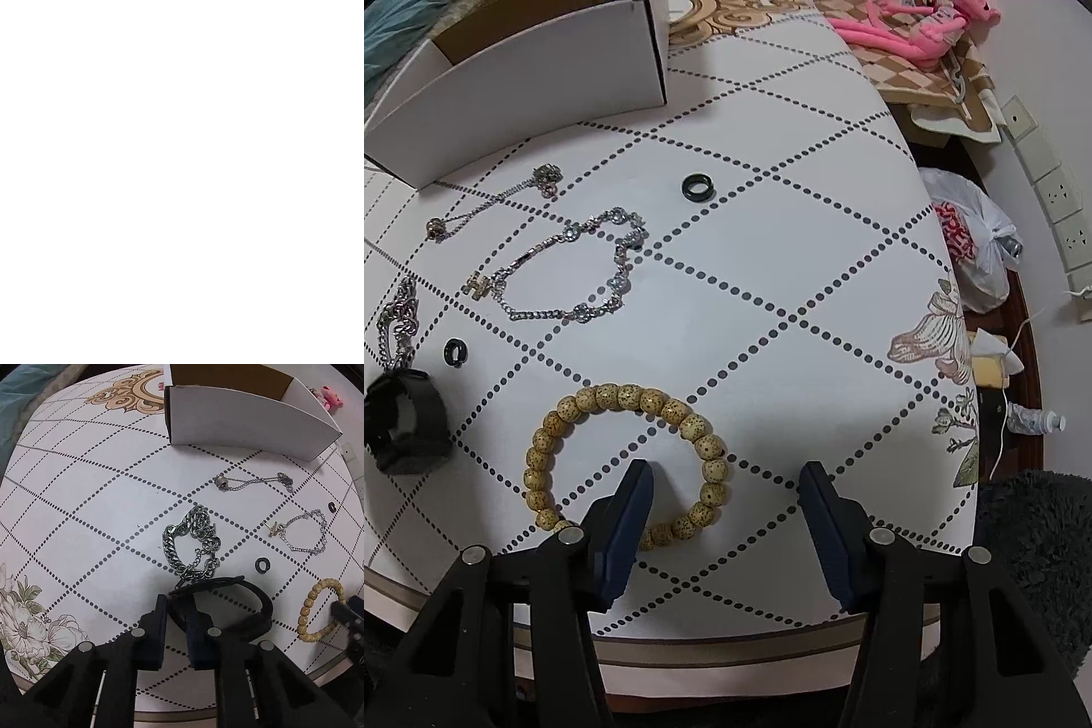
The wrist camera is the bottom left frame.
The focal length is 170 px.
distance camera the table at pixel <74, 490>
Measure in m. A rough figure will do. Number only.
0.14
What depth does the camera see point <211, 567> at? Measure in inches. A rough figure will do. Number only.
5
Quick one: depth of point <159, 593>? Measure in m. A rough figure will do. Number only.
0.12
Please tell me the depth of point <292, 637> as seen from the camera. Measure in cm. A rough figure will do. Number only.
12
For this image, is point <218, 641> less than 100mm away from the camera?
yes
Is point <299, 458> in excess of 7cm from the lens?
yes
